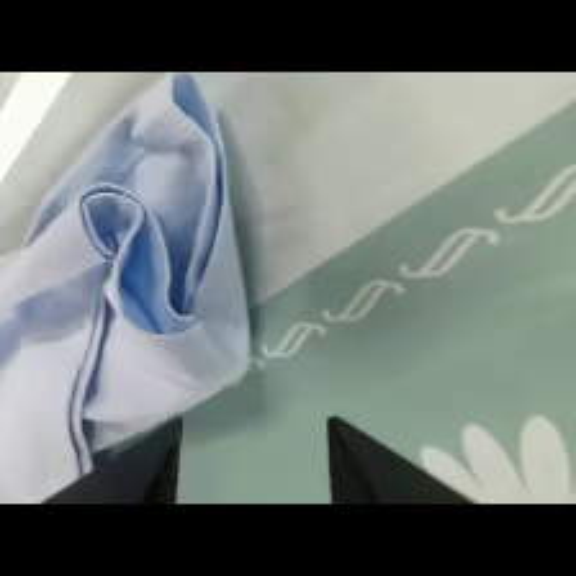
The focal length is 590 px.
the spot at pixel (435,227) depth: 0.199 m
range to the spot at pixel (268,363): 0.255 m
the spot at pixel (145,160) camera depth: 0.255 m
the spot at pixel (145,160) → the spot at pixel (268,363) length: 0.103 m
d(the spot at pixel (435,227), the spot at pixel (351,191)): 0.033 m
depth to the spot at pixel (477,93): 0.180 m
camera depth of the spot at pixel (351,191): 0.212 m
